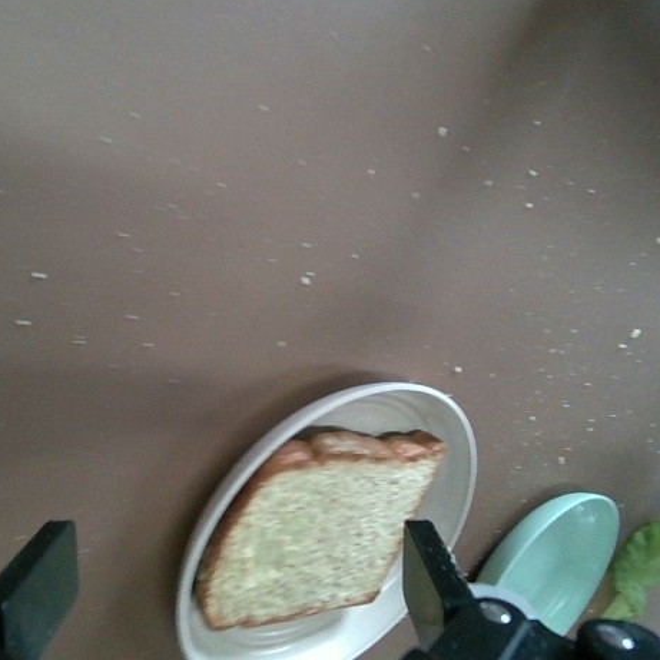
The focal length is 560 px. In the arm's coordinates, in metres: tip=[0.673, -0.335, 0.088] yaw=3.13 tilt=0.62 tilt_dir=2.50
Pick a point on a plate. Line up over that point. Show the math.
Plate: pixel (378, 408)
Where the gripper would land: (143, 391)
Error right in the image ≈ 0.124 m
Error up in the image ≈ -0.048 m
Image right, in the arm's axes = (cos(yaw), sin(yaw)) = (cos(3.13), sin(3.13)) = (-1.000, 0.012)
Image up, in the arm's axes = (-sin(yaw), cos(yaw)) = (-0.012, -1.000)
Move = error right * image right + error up * image up = 0.124 * (-1.000, 0.012) + (-0.048) * (-0.012, -1.000) = (-0.123, 0.049) m
Goal = tip + move = (0.673, -0.335) + (-0.123, 0.049) = (0.550, -0.286) m
Length of the move = sqrt((-0.123)^2 + 0.049^2) = 0.132 m
Lined up before moving (within 0.02 m)? 0.132 >= 0.02, so no
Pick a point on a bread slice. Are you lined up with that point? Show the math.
Bread slice: pixel (305, 541)
Where the gripper would land: (143, 391)
Error right in the image ≈ 0.064 m
Error up in the image ≈ -0.097 m
Image right, in the arm's axes = (cos(yaw), sin(yaw)) = (cos(3.13), sin(3.13)) = (-1.000, 0.012)
Image up, in the arm's axes = (-sin(yaw), cos(yaw)) = (-0.012, -1.000)
Move = error right * image right + error up * image up = 0.064 * (-1.000, 0.012) + (-0.097) * (-0.012, -1.000) = (-0.063, 0.098) m
Goal = tip + move = (0.673, -0.335) + (-0.063, 0.098) = (0.610, -0.237) m
Length of the move = sqrt((-0.063)^2 + 0.098^2) = 0.117 m
Lined up (within 0.02 m)? 0.117 >= 0.02, so no
